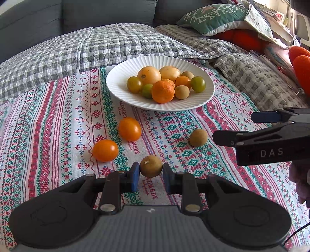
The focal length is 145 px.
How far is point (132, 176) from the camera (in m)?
0.107
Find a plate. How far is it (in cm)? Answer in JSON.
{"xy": [120, 91], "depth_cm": 24.2}
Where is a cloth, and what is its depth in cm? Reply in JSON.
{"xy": [58, 135], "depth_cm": 20.7}
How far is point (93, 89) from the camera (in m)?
0.295
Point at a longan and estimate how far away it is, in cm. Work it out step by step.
Pixel: (151, 166)
Edge pixels: (151, 154), (151, 177)
Size in pixels = 177 − 154 = 23 px
Physical size ≈ 2.4 cm
Distance from the camera = focal length × physical size / size in pixels = 145 × 2.4 / 23 = 15.1 cm
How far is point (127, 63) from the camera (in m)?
0.305
